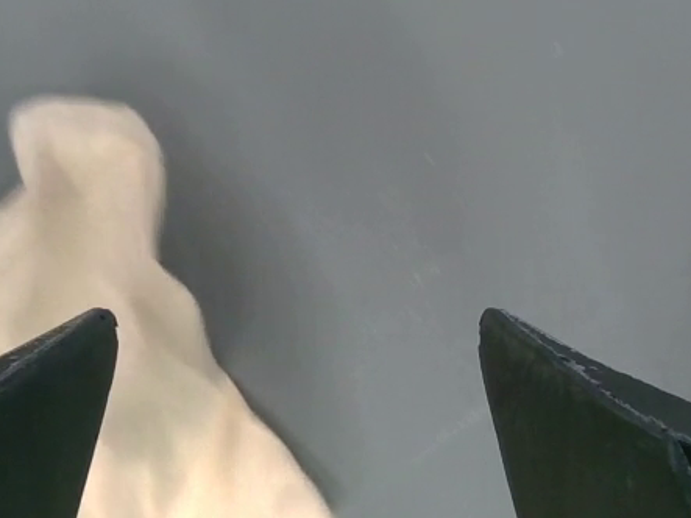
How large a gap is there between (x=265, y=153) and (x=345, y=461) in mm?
125

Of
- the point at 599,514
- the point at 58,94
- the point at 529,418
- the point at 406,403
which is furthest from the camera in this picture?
the point at 406,403

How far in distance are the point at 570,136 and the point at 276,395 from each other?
161 millimetres

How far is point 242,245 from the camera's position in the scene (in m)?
0.237

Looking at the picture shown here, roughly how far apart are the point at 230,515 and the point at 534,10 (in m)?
0.238

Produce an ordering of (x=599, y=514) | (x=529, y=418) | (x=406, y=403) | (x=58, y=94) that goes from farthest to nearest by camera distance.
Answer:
(x=406, y=403) > (x=58, y=94) > (x=529, y=418) > (x=599, y=514)

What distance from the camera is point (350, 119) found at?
24.3 centimetres

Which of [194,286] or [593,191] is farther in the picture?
[593,191]

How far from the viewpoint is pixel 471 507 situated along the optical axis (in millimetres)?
254

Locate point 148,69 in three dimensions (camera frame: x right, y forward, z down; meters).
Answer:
(-0.076, 0.229, -0.073)

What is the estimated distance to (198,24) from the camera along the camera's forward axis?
23.2cm

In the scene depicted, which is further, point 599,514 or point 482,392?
point 482,392

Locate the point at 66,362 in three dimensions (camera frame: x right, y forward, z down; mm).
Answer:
(-54, 115, 20)

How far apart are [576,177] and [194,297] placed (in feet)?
0.540

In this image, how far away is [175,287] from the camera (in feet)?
0.731

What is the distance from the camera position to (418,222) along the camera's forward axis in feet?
0.816

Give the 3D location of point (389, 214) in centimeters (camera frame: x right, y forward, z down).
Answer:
(1.7, 24.7, -1.8)

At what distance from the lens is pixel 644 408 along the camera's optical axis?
91mm

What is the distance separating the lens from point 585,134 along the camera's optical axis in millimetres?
261

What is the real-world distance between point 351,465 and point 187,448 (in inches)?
2.55

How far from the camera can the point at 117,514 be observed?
0.643ft

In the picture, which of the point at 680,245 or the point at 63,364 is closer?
the point at 63,364

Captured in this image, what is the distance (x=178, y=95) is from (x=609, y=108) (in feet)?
0.587
